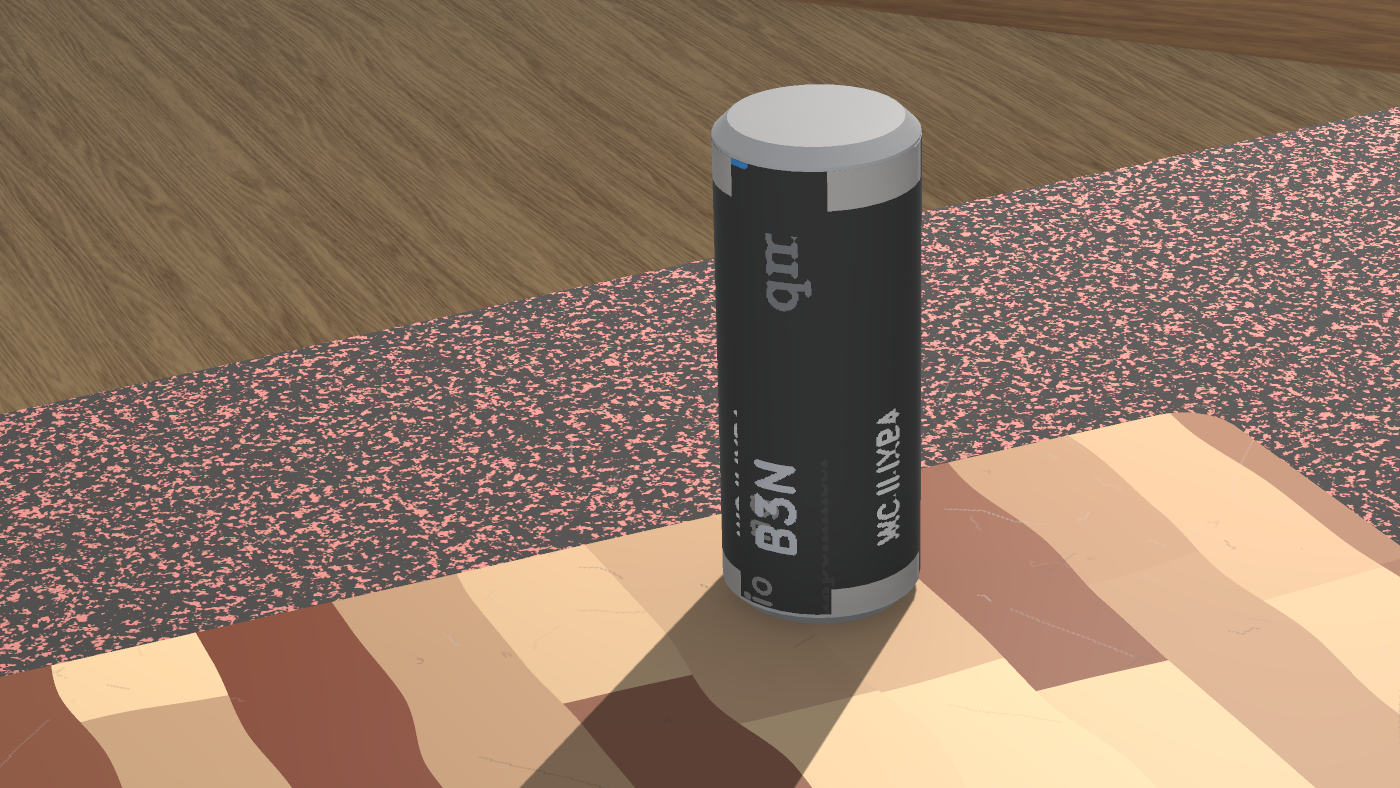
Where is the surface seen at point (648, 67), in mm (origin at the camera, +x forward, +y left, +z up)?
(4047, 65, 413)

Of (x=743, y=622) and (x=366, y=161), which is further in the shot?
(x=366, y=161)

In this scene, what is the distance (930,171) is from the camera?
369.8 cm

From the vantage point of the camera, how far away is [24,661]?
2.754 feet

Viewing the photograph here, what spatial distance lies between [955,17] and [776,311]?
11.234 feet

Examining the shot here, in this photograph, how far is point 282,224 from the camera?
360.3 cm

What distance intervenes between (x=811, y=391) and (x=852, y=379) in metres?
0.011

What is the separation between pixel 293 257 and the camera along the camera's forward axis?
138.41 inches

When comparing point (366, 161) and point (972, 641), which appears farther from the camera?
point (366, 161)

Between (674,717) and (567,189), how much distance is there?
9.507 feet

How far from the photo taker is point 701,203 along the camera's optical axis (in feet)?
11.900

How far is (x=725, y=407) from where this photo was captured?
828 millimetres

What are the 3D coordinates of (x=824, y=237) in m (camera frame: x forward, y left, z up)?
(0.790, -0.031, 0.039)

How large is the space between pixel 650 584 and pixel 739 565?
0.032 m

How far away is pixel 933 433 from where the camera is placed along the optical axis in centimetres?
94.8

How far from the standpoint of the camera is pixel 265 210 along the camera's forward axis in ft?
11.952
